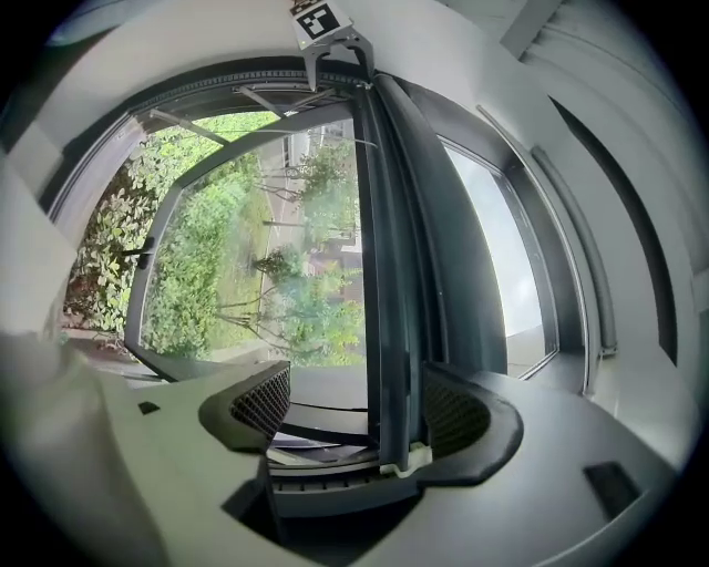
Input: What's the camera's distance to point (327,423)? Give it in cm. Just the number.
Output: 14.7
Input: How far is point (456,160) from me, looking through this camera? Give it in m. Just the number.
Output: 0.468
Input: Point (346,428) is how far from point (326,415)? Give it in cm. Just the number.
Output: 3.3
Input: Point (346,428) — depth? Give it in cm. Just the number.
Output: 13.8
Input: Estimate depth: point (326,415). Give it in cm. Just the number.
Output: 16.1
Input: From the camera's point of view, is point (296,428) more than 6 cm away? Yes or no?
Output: Yes
